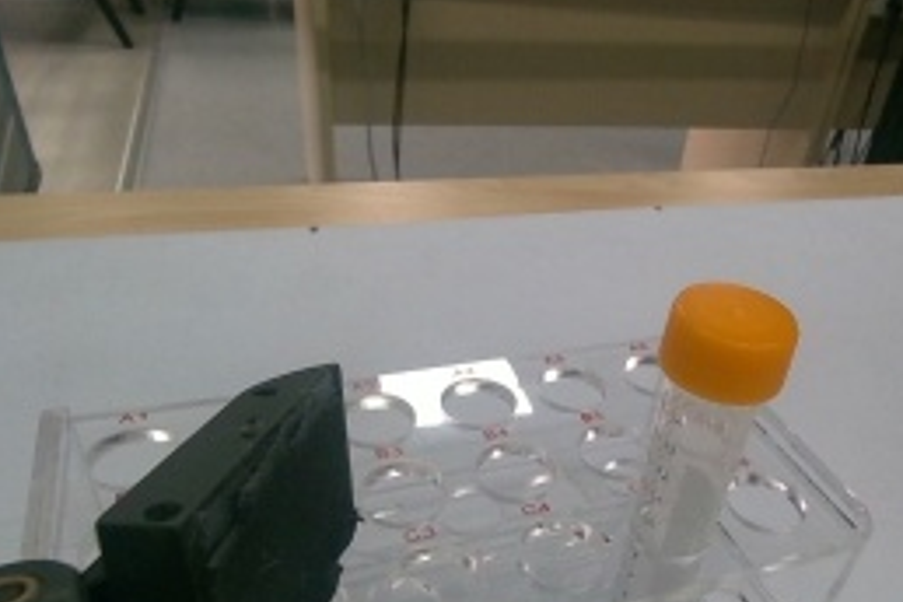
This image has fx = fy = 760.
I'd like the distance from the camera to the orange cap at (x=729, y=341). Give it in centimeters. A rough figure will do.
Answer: 12 centimeters
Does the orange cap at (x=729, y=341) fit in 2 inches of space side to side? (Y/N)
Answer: Y
